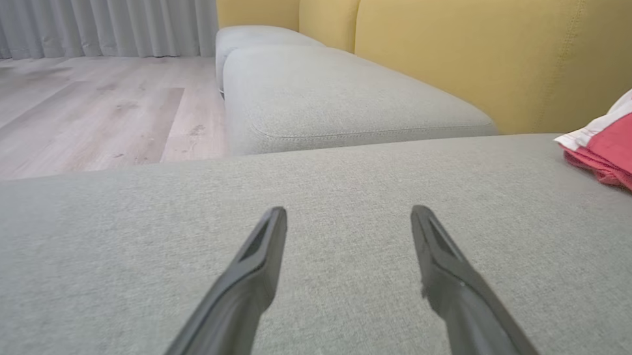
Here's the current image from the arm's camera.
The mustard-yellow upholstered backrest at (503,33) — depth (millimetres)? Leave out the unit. 701
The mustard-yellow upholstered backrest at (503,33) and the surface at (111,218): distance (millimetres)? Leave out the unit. 822
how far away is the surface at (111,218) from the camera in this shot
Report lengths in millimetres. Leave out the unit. 252
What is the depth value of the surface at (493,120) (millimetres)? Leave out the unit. 702
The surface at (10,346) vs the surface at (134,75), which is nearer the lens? surface at (10,346)
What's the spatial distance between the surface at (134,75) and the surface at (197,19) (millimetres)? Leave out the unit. 1079
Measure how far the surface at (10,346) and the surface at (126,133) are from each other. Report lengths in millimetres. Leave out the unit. 1465
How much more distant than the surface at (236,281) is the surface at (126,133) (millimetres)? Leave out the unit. 1361
